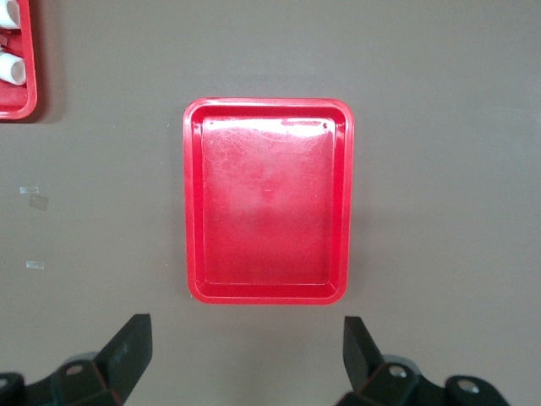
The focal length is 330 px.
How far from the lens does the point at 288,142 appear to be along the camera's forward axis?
53.5 centimetres

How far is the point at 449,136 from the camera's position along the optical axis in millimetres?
534

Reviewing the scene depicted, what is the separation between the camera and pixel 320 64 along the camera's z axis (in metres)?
0.519

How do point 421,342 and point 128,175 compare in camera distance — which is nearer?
point 128,175

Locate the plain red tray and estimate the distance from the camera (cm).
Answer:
(268,203), 55.0 cm

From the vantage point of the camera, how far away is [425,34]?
1.679ft

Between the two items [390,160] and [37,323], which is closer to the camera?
[390,160]

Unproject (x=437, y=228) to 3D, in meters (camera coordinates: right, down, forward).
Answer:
(0.281, 0.042, 0.556)

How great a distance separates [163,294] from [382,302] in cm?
38.6

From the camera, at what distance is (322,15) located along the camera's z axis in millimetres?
509

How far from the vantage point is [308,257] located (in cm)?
56.3

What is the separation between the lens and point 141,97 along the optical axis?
52.7 cm

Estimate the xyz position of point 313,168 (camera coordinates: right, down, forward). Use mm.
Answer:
(67, -59, 541)

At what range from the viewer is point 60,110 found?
1.740 feet

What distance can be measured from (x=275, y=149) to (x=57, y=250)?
418 millimetres

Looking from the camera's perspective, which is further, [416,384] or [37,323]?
[37,323]

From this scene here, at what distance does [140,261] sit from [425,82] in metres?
0.562

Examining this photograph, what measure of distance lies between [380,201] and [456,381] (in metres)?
0.471
